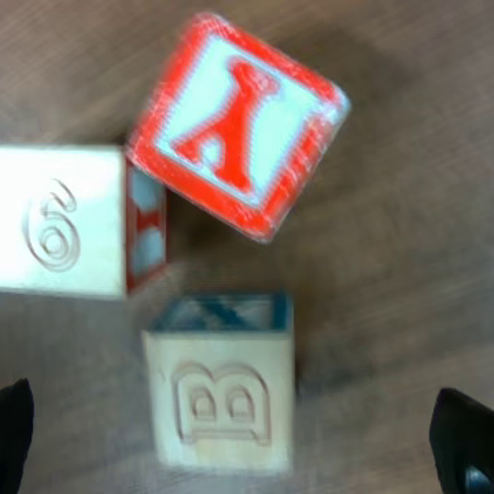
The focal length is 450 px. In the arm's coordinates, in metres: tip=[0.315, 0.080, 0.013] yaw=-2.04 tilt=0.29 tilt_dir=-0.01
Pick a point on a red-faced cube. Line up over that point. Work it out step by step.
Red-faced cube: at (243, 117)
Where the gripper would land: (230, 409)
Error right in the picture ~ 0.002 m
Error up in the picture ~ 0.059 m
Picture right, in the arm's axes = (cos(yaw), sin(yaw)) = (cos(-2.04), sin(-2.04)) = (-0.452, -0.892)
Picture up, in the arm's axes = (-sin(yaw), cos(yaw)) = (0.892, -0.452)
Move = error right * picture right + error up * picture up = 0.002 * (-0.452, -0.892) + 0.059 * (0.892, -0.452) = (0.052, -0.028) m
New position = tip + move = (0.315, 0.080) + (0.052, -0.028) = (0.367, 0.052) m
Length of the move = sqrt(0.052**2 + (-0.028)**2) = 0.059 m
Lined up before moving (within 0.02 m)? 0.059 >= 0.02, so no
